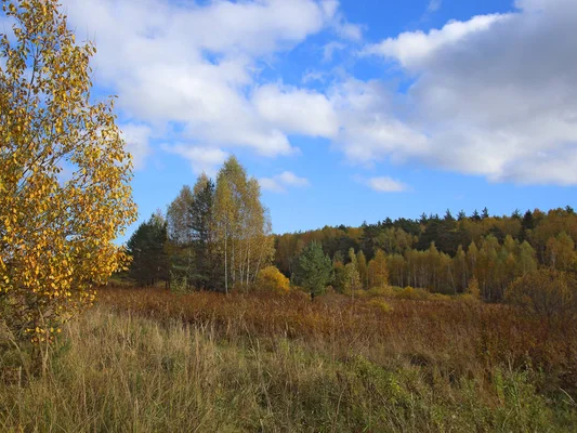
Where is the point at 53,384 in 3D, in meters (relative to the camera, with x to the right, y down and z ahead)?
(-2.21, 1.58, 3.76)

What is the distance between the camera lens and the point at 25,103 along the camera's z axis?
404 centimetres

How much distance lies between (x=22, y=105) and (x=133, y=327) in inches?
180

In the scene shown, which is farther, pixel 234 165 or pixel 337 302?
pixel 234 165

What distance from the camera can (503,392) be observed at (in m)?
4.60

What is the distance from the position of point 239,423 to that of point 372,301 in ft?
49.2

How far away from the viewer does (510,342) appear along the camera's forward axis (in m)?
6.73

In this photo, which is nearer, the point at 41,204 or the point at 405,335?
the point at 41,204

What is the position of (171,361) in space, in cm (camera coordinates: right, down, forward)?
(-149, 183, 513)

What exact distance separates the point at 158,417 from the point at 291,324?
18.5 feet

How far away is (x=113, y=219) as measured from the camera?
4573mm

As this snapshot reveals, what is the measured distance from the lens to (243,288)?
78.6 feet

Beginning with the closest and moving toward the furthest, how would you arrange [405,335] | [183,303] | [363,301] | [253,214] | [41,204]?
[41,204] → [405,335] → [183,303] → [363,301] → [253,214]

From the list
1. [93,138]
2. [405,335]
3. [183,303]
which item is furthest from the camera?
[183,303]

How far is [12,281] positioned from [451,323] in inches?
333

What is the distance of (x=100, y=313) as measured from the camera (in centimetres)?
871

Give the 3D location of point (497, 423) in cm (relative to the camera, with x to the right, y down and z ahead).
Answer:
(173, 172, 343)

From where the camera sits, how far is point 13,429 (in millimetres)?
2919

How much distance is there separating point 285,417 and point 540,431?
7.38 ft

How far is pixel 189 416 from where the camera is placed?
3425 mm

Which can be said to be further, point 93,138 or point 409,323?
point 409,323

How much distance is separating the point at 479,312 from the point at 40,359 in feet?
30.3

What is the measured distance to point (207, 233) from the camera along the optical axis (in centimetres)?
3486
